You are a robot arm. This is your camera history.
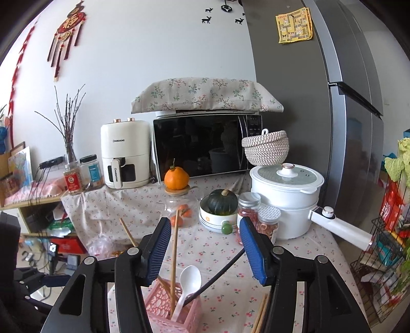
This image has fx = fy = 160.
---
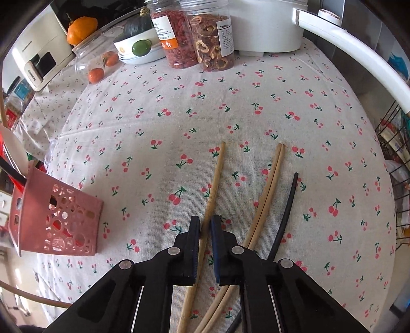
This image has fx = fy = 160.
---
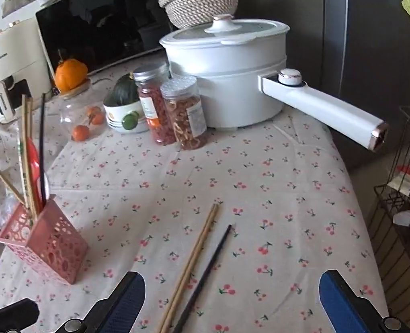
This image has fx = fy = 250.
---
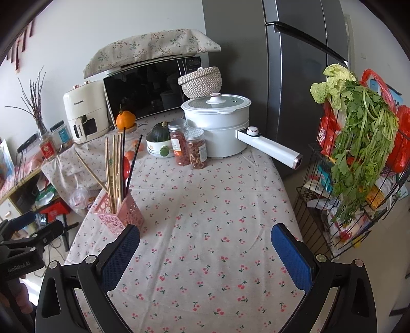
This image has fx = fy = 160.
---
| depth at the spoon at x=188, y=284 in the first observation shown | 19.9 cm |
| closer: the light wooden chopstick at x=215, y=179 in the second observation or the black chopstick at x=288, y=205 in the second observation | The black chopstick |
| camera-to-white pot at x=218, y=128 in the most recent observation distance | 44.8 cm |
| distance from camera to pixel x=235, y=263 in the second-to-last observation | 25.7 cm |
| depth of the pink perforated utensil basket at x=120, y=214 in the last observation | 27.5 cm |
